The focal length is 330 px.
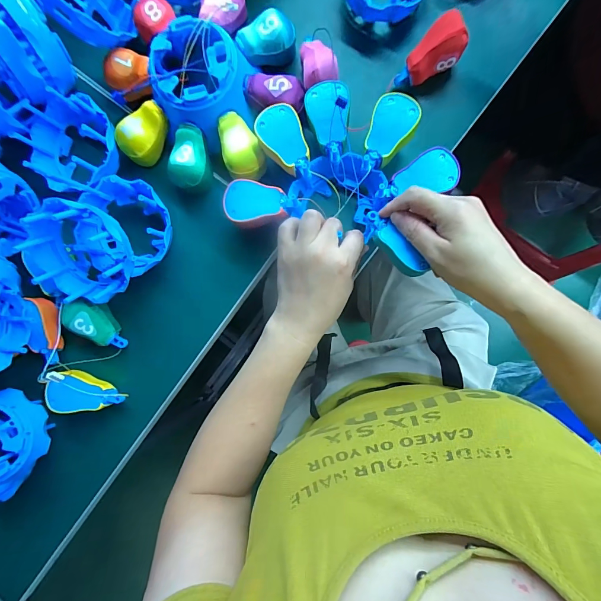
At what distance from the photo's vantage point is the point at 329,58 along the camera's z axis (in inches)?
14.64

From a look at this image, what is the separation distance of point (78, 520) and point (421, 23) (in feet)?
2.43

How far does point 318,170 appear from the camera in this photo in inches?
15.15

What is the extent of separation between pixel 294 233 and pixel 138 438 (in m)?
0.31

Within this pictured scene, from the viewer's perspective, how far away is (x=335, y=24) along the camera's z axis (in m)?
0.45

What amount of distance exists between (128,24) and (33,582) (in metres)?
0.69

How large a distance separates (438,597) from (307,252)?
269mm

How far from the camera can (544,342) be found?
0.911ft

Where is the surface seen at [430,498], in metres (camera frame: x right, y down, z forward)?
(0.083, 0.127, 0.197)

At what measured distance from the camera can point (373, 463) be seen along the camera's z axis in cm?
22.8

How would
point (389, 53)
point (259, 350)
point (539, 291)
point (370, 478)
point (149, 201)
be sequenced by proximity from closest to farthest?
point (370, 478) → point (539, 291) → point (259, 350) → point (149, 201) → point (389, 53)

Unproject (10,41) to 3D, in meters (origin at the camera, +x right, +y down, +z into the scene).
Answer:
(-0.288, -0.255, 0.363)

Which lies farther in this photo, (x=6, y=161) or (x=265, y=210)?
(x=6, y=161)

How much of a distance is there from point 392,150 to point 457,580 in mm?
361

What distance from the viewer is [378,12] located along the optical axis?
15.52 inches

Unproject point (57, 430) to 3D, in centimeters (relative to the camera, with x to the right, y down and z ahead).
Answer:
(-30.3, 16.5, 40.7)

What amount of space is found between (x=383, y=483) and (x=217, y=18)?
1.642 ft

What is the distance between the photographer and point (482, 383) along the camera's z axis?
438 millimetres

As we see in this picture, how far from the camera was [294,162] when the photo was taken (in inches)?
14.58

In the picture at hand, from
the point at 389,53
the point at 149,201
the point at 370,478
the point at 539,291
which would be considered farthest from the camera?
the point at 389,53

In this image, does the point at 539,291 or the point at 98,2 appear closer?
the point at 539,291

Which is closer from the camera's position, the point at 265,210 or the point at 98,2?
the point at 265,210

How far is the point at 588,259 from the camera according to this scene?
0.86 m
